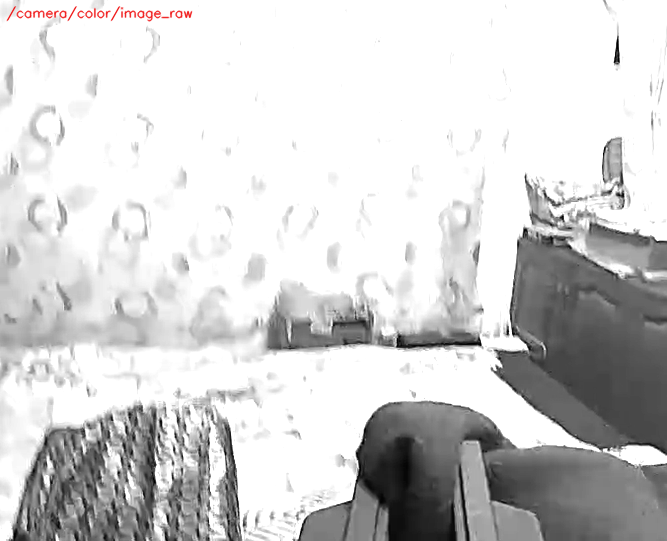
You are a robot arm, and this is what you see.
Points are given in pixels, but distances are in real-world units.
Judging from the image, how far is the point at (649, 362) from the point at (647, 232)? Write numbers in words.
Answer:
forty-four centimetres
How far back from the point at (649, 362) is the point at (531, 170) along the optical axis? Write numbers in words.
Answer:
sixty-nine centimetres
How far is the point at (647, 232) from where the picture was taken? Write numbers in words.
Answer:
one hundred eighty-four centimetres
